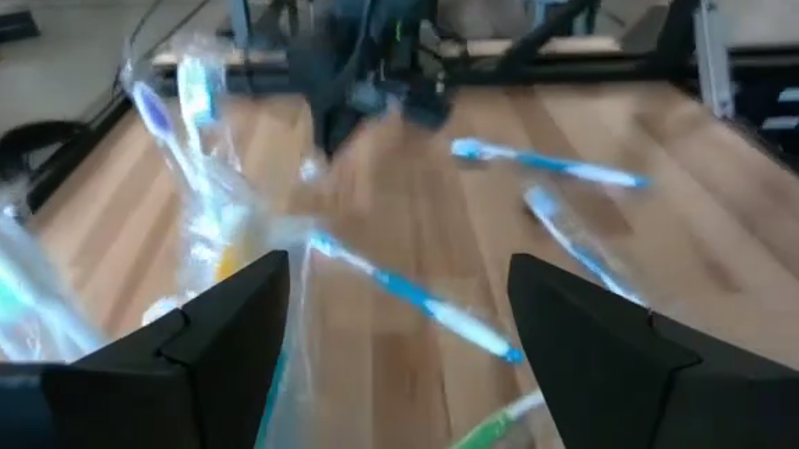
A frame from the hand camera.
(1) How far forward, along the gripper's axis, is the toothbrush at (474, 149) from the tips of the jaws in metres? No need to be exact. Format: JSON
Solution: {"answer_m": 0.37}
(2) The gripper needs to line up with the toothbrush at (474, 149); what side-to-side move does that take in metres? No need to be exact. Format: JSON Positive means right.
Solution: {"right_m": 0.11}
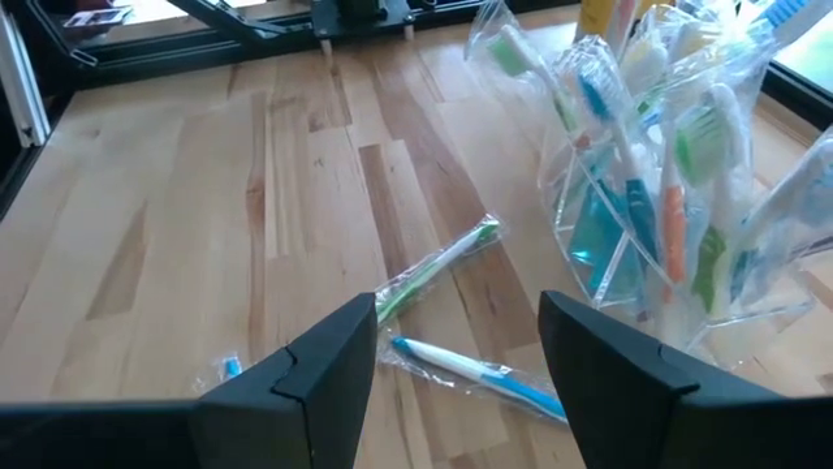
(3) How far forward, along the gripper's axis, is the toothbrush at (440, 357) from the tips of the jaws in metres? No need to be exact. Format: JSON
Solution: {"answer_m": 0.12}
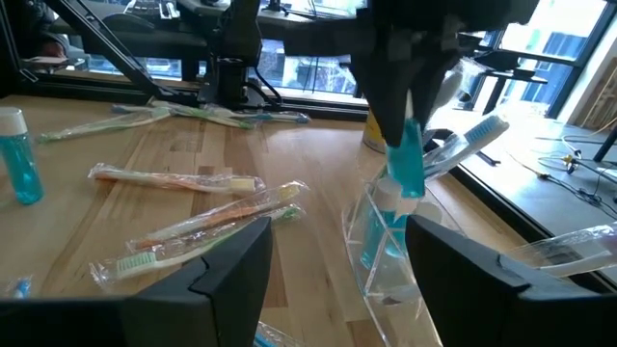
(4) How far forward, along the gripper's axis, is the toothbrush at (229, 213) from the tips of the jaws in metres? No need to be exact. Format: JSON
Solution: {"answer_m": 0.20}
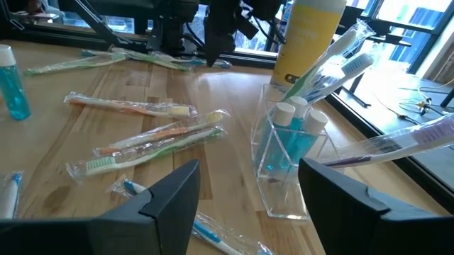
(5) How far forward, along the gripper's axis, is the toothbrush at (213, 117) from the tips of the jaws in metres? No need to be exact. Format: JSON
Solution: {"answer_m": 0.26}
